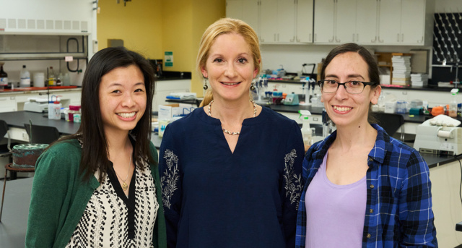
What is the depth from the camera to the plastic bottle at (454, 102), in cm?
594.5
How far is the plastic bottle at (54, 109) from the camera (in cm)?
578.1
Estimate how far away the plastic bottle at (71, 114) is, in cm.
566.8
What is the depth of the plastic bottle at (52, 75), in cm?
833.2
